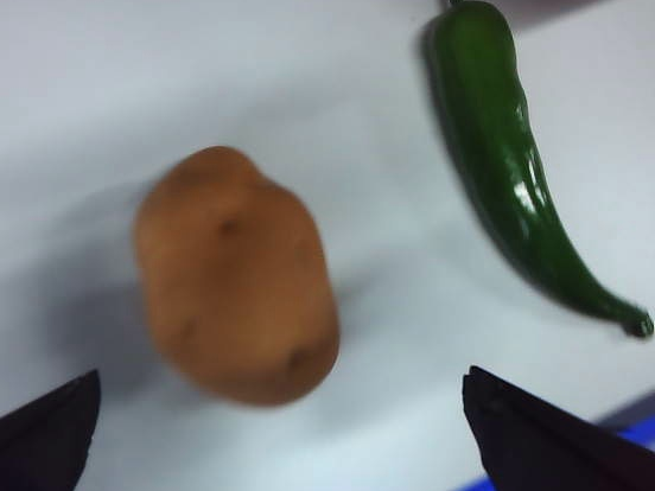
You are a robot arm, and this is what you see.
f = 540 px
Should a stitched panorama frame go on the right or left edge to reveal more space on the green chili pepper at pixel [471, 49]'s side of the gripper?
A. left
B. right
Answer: B
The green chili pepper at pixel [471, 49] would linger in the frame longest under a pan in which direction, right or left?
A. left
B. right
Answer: B
